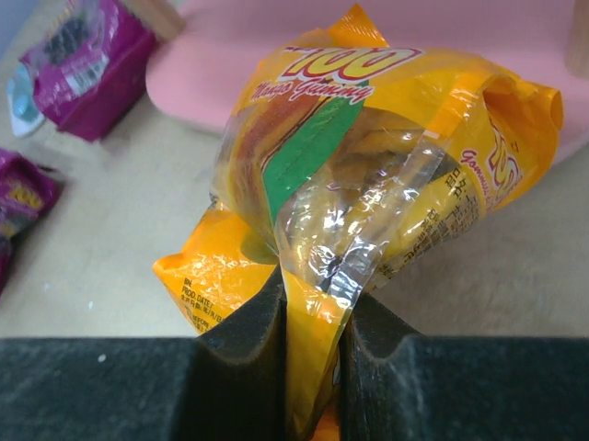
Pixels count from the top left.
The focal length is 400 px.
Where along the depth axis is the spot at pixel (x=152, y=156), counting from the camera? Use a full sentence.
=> Relative to the camera, the spot at pixel (x=152, y=156) sits at a depth of 38.9 centimeters.
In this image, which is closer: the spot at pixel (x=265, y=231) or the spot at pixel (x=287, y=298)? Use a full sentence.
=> In the comparison between the spot at pixel (x=265, y=231) and the spot at pixel (x=287, y=298), the closer to the camera is the spot at pixel (x=287, y=298).
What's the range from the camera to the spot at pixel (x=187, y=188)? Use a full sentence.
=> Relative to the camera, the spot at pixel (x=187, y=188) sits at a depth of 35.0 centimeters.
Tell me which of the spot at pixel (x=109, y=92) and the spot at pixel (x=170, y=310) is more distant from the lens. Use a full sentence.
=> Of the spot at pixel (x=109, y=92) and the spot at pixel (x=170, y=310), the more distant from the viewpoint is the spot at pixel (x=109, y=92).
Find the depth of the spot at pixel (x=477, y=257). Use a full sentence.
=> In this image, the depth of the spot at pixel (x=477, y=257) is roughly 22.0 centimeters.
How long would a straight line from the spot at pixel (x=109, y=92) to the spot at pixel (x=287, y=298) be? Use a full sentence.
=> The straight-line distance between the spot at pixel (x=109, y=92) and the spot at pixel (x=287, y=298) is 37.2 centimeters.
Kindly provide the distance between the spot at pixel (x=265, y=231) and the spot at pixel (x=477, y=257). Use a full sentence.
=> Measured point to point, the spot at pixel (x=265, y=231) and the spot at pixel (x=477, y=257) are 14.6 centimeters apart.
